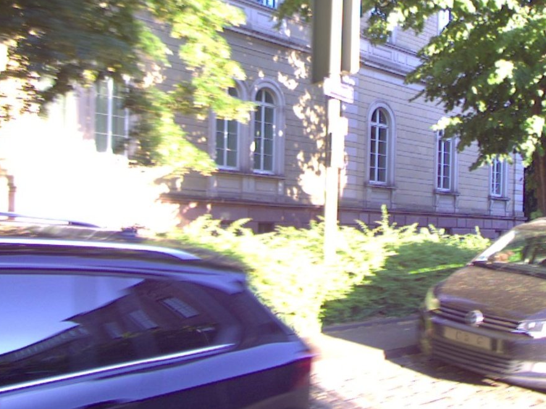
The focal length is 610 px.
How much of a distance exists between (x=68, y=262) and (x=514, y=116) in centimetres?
1173

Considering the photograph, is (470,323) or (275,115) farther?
(275,115)

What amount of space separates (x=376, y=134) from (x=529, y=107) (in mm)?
14939

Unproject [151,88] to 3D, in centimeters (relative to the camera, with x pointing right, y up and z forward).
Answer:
(-148, 136, 763)

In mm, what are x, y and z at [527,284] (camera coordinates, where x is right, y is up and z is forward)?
(2444, -738, 5732)

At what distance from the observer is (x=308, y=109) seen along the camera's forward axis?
25185 millimetres

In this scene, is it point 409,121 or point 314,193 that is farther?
point 409,121

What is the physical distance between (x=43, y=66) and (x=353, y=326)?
15.1ft

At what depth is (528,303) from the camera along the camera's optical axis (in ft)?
17.9

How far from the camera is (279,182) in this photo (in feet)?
79.0

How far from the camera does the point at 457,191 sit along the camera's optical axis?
30793 mm

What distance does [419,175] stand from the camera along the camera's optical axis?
2913 cm

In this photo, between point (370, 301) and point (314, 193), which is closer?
point (370, 301)

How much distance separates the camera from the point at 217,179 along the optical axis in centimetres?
2227

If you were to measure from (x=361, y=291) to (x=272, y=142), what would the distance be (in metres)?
16.8

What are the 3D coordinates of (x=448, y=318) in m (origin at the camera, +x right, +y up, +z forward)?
(1.72, -1.07, 5.89)

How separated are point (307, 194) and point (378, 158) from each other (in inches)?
204

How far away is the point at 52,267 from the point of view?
2302 millimetres

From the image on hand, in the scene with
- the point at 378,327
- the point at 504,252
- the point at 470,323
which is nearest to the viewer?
the point at 470,323

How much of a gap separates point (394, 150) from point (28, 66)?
79.0 ft

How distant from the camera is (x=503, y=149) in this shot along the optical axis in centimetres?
1307

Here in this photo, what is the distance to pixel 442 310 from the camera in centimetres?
609

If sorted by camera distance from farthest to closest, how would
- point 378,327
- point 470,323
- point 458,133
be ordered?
point 458,133 > point 378,327 > point 470,323
